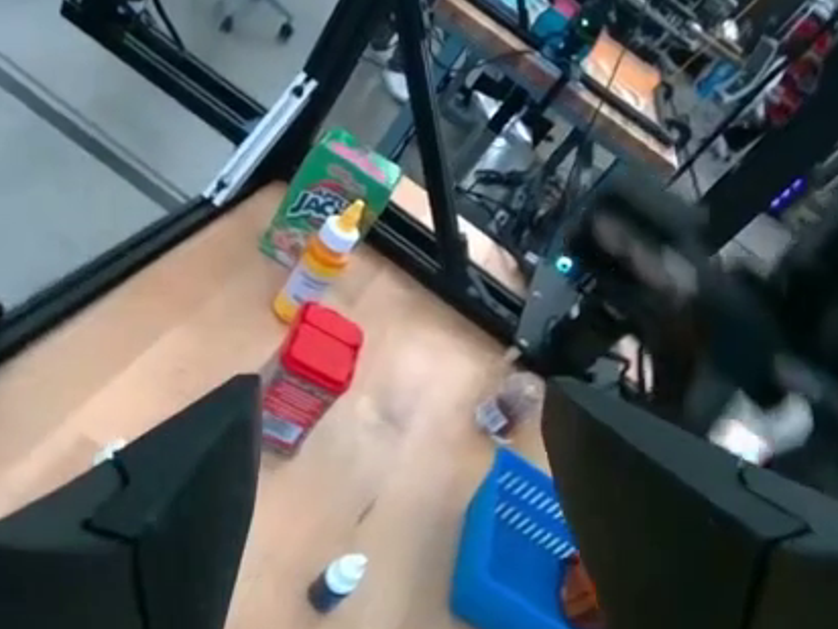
Question: Are my fingertips within 20 cm of the blue basket seen at (x=517, y=540)? (yes/no)
Answer: no

